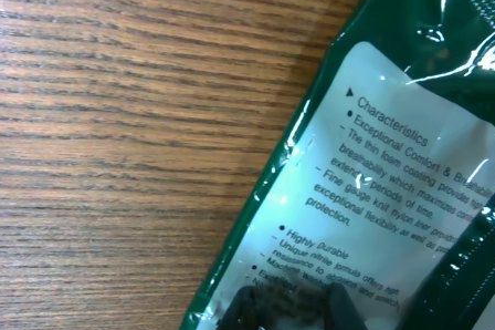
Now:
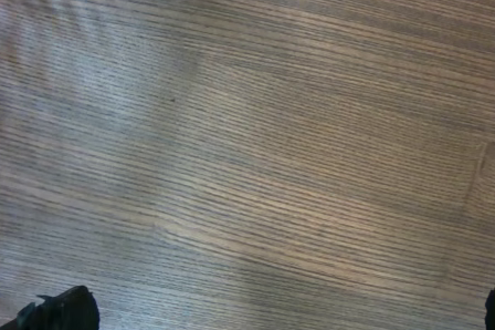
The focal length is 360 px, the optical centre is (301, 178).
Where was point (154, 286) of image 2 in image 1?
out of view
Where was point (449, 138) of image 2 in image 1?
out of view
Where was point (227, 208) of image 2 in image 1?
out of view
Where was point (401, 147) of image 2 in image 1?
out of view
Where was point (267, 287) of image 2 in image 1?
out of view
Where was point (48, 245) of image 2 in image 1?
out of view
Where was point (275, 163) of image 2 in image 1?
out of view
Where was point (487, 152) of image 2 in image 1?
out of view
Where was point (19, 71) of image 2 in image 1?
out of view
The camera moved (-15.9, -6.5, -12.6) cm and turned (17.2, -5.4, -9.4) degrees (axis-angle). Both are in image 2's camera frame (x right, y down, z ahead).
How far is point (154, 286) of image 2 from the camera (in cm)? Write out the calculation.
Match in image 1: out of view, so can't triangulate
Depth by eye: about 19.6 cm
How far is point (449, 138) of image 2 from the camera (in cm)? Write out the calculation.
Match in image 1: out of view, so can't triangulate
Depth by eye: about 20.1 cm
